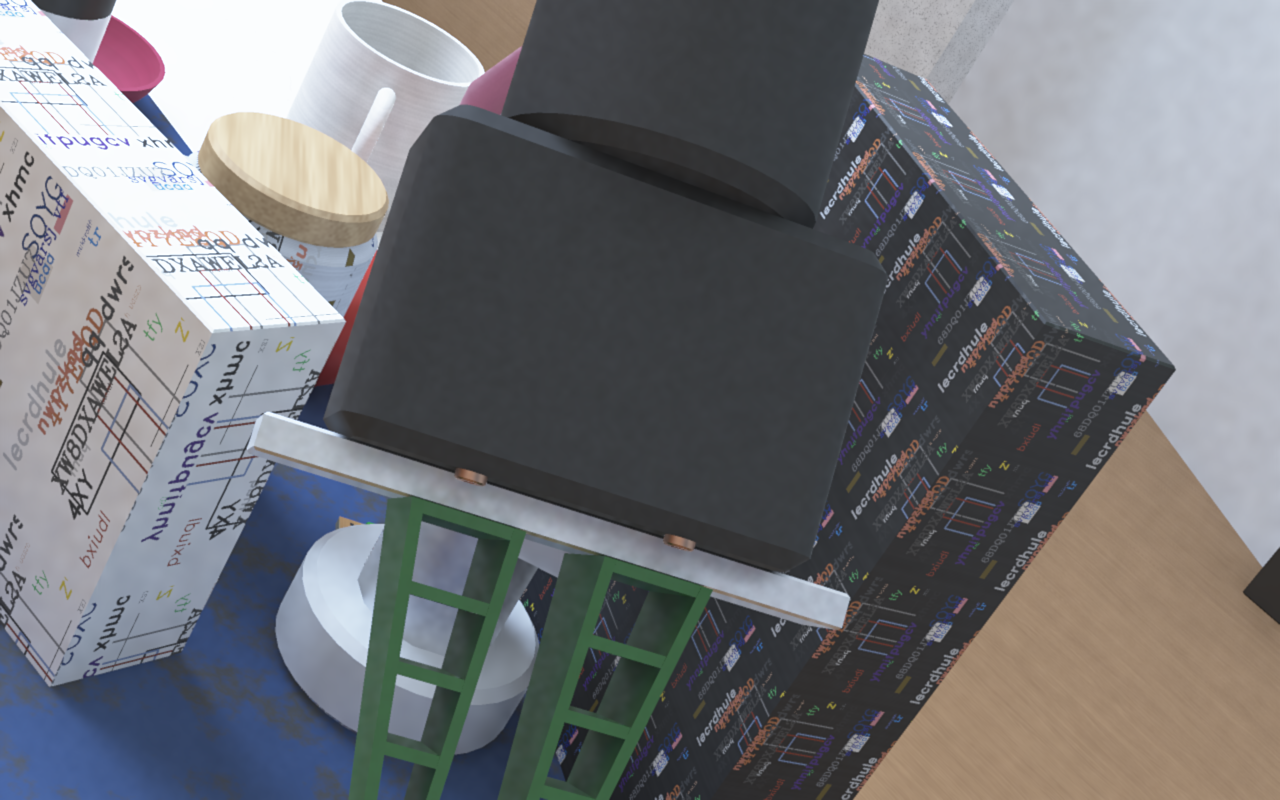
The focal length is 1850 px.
Q: What is the depth value of pixel (1030, 764)? [centimeters] Roughly is fine. Answer in JSON.
A: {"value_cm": 257}
Q: distance pixel (1030, 764) and pixel (465, 129)
[centimeters] Roughly is fine. Answer in JSON.
A: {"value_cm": 243}
Q: how far away is pixel (800, 635) from the camera in this shot
[centimeters] Roughly is fine. Answer in JSON.
A: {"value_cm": 61}
